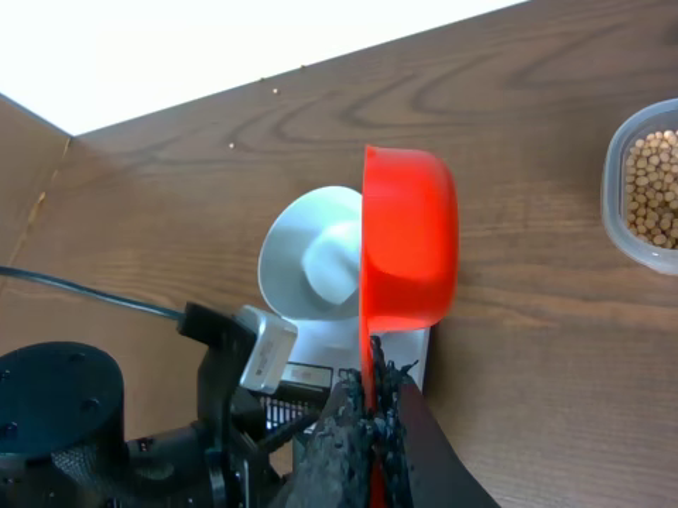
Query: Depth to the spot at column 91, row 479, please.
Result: The camera is 7.7 in from the spot at column 91, row 479.
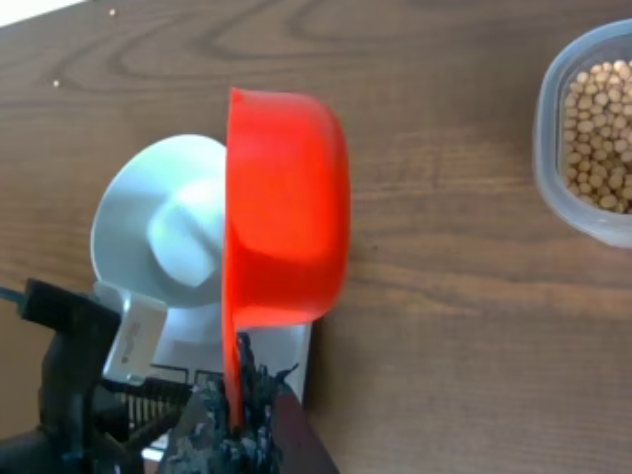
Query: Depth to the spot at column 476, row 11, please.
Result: The camera is 17.2 in from the spot at column 476, row 11.
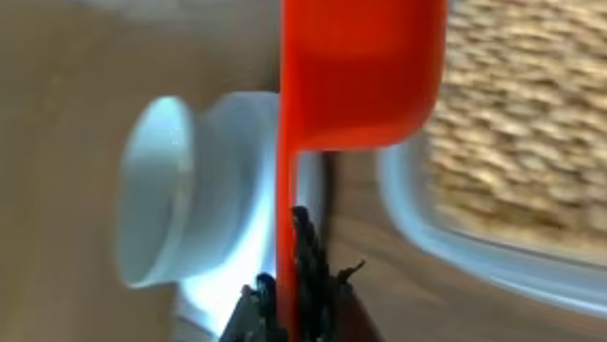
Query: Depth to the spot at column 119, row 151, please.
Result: The camera is 30.7 in from the spot at column 119, row 151.
